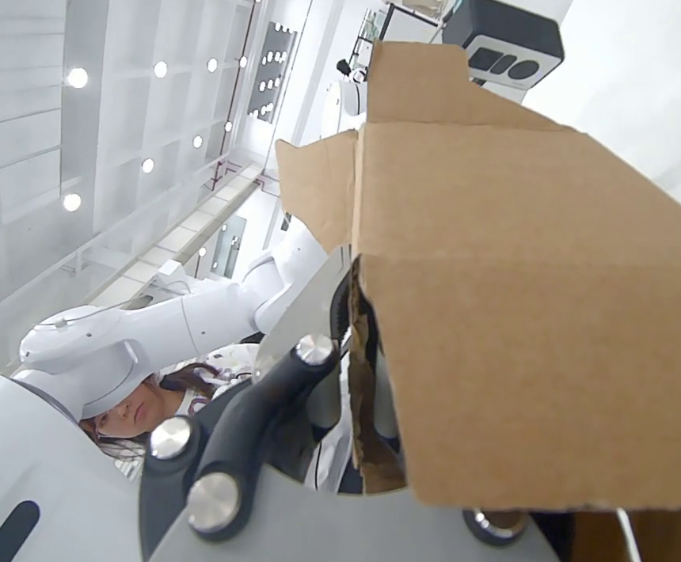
The point at column 390, row 35 is how far from the camera? Tell me briefly. 4.5 ft from the camera.
camera to the point at column 165, row 189 longer than camera to the point at column 51, row 287? (yes/no) Yes
Compare the depth of the point at column 534, row 381 and the point at column 336, row 452. Which is farther? Tell me briefly. the point at column 336, row 452
